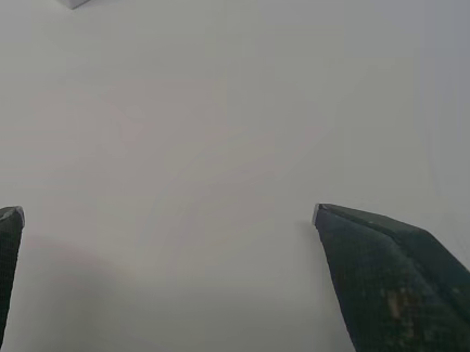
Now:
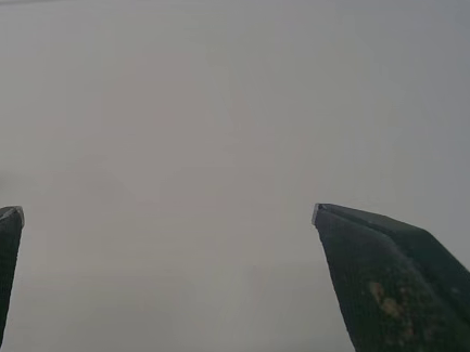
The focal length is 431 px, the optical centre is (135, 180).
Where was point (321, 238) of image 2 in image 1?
on the gripper
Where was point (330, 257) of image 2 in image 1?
on the gripper
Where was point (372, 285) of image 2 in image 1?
on the gripper
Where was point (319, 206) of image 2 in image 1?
on the gripper
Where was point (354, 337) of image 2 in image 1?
on the gripper
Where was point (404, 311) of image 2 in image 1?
on the gripper
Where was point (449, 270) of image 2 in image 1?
on the gripper
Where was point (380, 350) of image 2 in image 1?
on the gripper
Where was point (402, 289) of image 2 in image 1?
on the gripper
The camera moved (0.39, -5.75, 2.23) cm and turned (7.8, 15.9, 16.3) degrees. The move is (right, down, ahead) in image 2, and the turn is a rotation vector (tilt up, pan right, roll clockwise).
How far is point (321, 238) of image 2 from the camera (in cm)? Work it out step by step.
In image 1: it moves with the camera, so can't triangulate
Estimated depth ≈ 9.9 cm
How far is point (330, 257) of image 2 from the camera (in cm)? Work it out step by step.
In image 1: it moves with the camera, so can't triangulate
Estimated depth ≈ 9.4 cm
